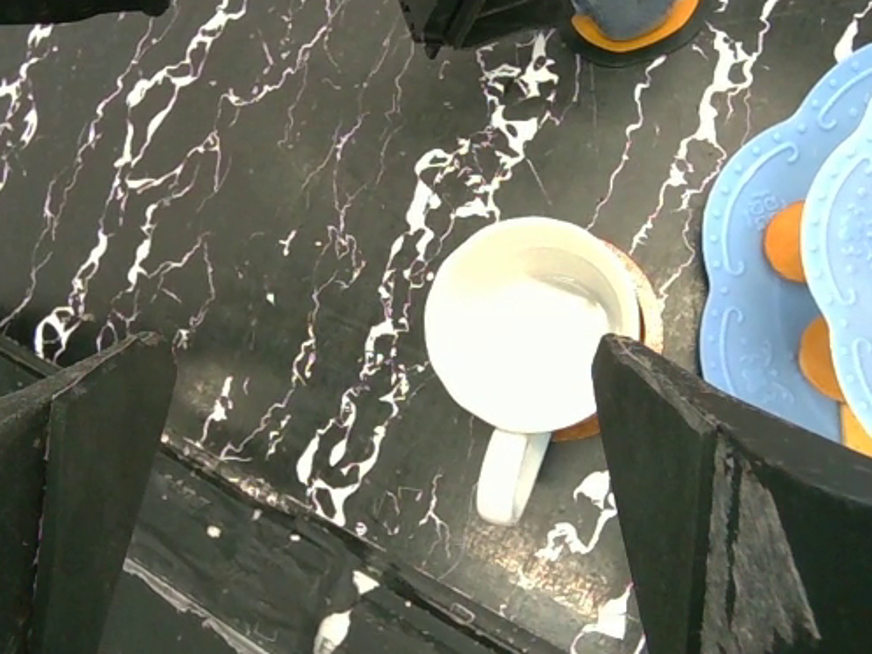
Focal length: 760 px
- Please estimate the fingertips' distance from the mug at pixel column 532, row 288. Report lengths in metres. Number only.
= 0.186
